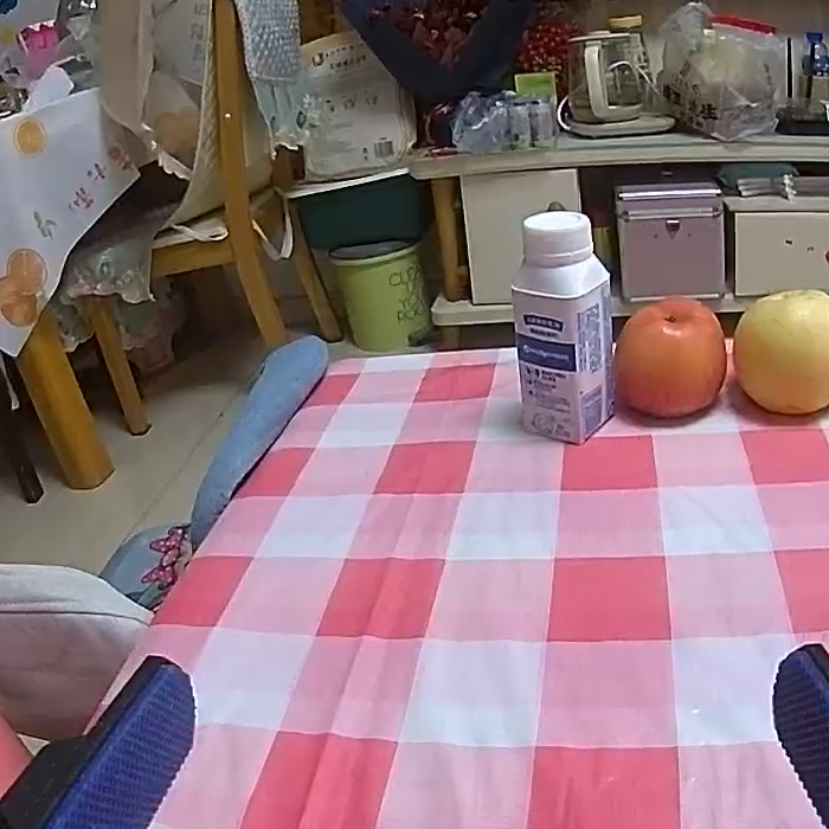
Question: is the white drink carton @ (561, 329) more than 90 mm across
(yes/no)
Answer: no

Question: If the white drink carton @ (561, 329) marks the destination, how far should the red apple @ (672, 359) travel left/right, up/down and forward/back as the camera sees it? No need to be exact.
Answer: left 70 mm / up 13 mm / back 23 mm

